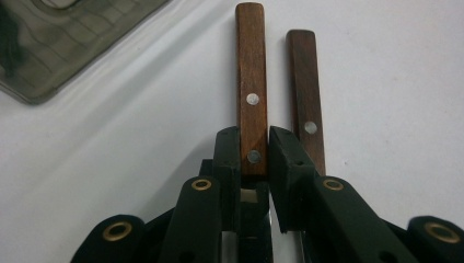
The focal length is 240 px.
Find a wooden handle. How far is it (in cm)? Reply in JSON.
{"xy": [306, 116], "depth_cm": 11.9}
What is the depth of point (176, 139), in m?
0.12
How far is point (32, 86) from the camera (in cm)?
11.5
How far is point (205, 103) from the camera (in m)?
0.12
